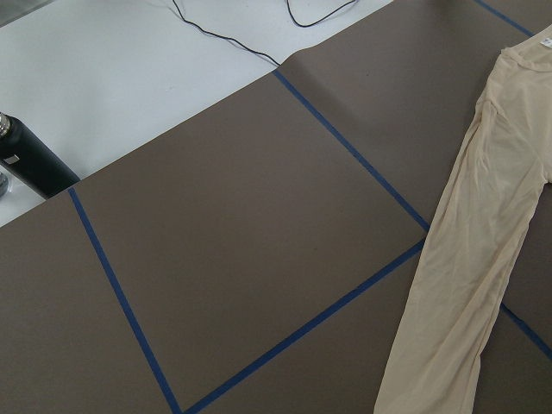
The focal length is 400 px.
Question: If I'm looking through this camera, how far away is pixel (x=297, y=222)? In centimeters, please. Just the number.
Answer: 58.0

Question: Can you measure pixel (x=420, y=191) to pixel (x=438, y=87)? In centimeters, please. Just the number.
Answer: 20.4

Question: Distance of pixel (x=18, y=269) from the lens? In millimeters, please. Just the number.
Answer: 592

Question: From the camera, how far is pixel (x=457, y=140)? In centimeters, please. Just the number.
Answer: 61.4

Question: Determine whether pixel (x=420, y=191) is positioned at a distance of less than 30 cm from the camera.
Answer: Nope.

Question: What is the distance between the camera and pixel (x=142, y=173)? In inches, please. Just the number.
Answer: 25.5

